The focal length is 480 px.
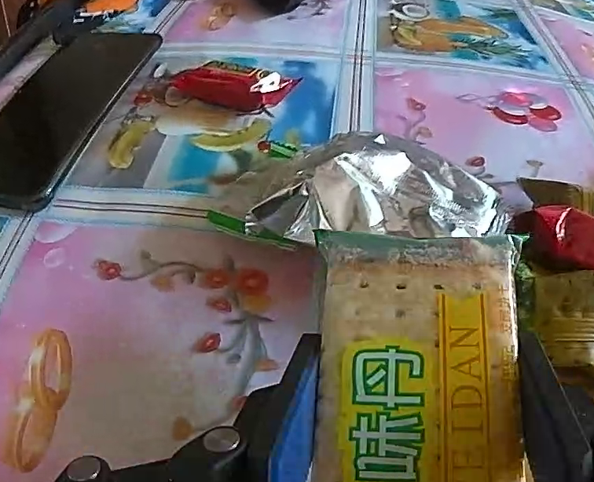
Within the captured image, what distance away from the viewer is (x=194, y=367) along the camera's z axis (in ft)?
0.515

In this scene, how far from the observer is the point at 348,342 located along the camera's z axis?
0.368 feet

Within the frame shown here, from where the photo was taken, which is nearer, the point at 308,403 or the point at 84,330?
the point at 308,403

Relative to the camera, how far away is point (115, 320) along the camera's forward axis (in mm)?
169

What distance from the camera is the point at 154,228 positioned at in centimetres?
19.8

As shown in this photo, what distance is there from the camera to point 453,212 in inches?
6.58

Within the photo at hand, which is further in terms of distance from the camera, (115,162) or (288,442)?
(115,162)

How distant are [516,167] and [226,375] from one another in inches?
6.62

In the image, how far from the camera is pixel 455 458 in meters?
0.092

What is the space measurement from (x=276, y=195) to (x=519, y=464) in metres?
0.112

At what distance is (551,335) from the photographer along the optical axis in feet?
0.431

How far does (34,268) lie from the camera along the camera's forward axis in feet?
0.605

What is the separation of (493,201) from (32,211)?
0.676ft

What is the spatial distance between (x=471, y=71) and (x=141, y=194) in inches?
8.45

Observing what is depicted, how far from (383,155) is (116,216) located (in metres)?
0.117

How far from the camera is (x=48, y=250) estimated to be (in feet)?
0.628

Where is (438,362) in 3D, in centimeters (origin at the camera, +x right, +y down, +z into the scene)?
(3.1, 2.8, 10.4)

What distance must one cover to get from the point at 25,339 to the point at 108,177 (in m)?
0.088

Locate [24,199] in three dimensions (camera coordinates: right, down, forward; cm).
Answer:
(-13.1, -1.7, 20.2)

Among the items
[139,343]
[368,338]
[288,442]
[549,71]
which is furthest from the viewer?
[549,71]

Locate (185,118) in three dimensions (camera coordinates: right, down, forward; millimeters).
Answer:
(-62, -64, 249)

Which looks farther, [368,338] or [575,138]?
[575,138]

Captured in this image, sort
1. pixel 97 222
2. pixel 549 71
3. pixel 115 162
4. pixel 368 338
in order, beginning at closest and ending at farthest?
pixel 368 338 → pixel 97 222 → pixel 115 162 → pixel 549 71
